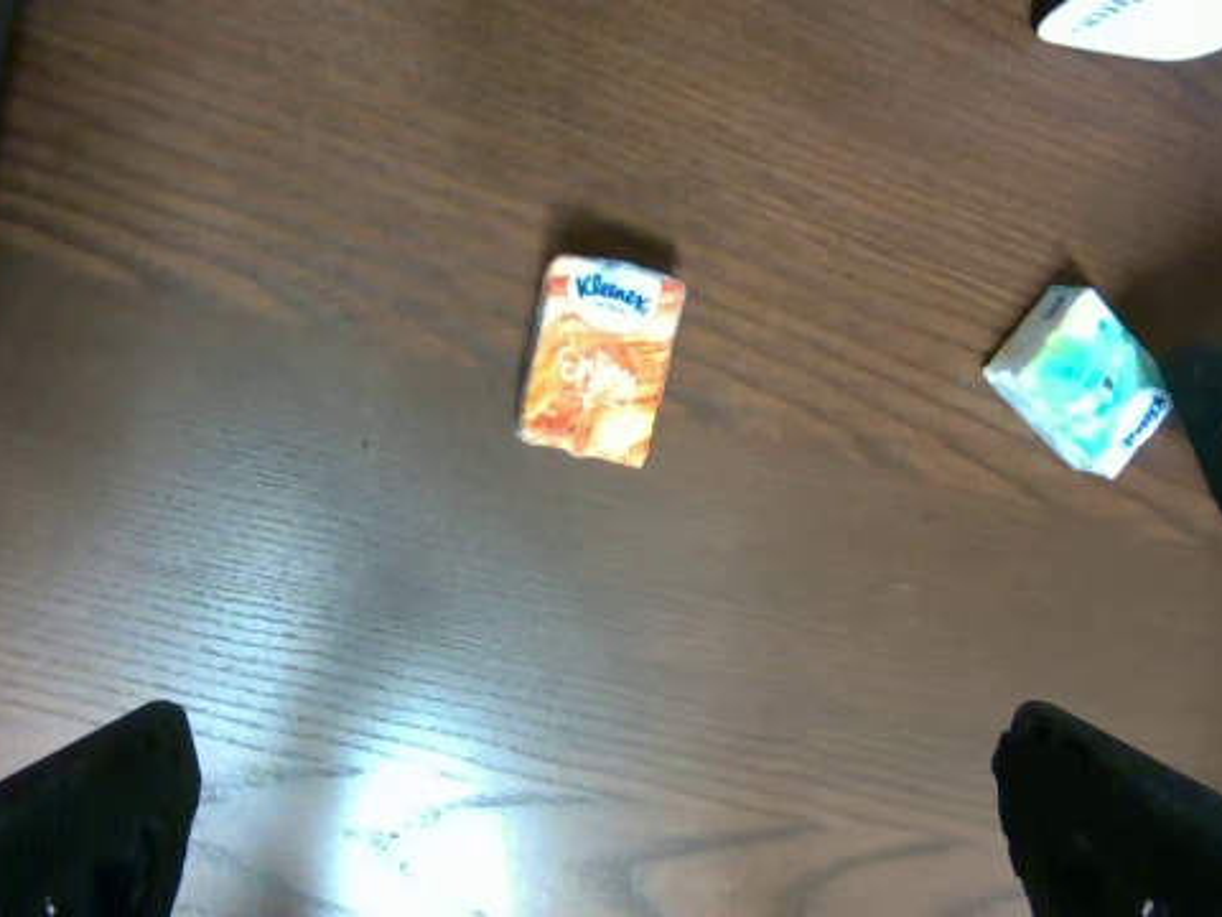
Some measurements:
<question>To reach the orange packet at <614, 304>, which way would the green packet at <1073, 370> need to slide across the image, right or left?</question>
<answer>left</answer>
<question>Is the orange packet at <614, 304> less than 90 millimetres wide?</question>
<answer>yes</answer>
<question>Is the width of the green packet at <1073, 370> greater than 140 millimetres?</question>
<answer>no</answer>
